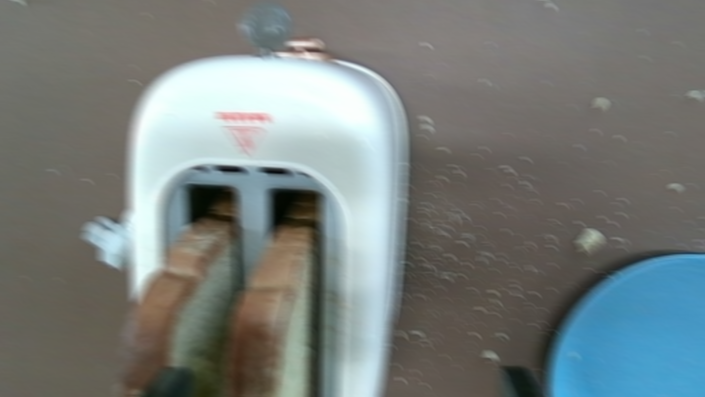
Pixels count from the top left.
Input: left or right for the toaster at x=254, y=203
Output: left
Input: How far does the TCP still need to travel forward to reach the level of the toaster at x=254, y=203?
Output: 3.8 in
